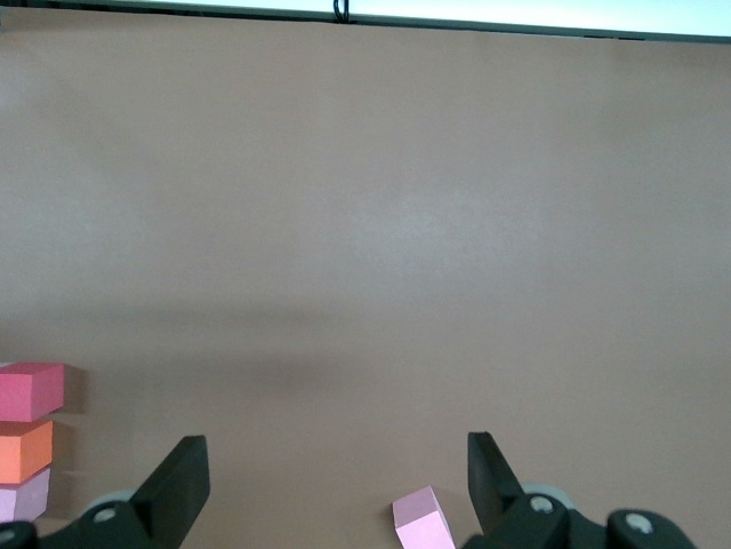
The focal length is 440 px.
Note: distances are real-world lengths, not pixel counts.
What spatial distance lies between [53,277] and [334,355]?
399 mm

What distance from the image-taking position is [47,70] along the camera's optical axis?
59.1cm

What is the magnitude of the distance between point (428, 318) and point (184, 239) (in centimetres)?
35.2

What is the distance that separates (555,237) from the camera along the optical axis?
2.013ft

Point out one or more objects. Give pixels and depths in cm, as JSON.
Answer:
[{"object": "loose pink block", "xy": [422, 519], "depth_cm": 55.6}]

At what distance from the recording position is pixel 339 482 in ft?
2.019

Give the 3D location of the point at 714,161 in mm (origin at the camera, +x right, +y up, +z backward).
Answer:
(487, 161, -615)

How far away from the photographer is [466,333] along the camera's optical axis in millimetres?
614

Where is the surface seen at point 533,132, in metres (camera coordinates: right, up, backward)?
(0.230, 0.199, -0.609)

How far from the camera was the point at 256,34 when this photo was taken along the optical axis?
59.6 centimetres

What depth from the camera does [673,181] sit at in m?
0.615

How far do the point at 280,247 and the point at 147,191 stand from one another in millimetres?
196

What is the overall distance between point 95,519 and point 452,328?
545mm

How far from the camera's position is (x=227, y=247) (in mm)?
603

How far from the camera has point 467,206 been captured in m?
0.610
